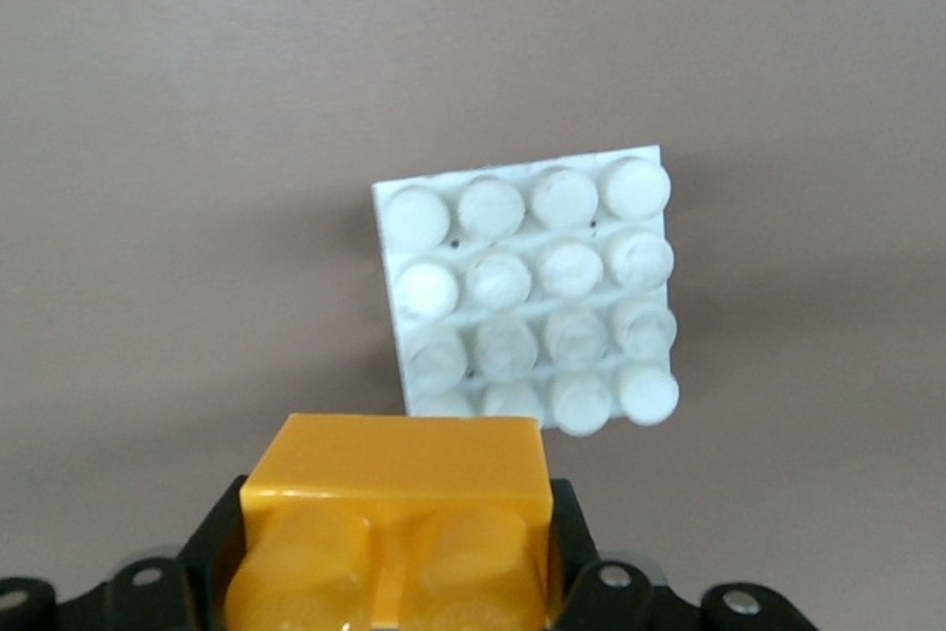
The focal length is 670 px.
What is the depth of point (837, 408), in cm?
34.1
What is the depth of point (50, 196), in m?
0.28
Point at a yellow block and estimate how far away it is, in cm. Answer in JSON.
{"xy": [407, 523], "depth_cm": 12.9}
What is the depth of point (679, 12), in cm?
28.7
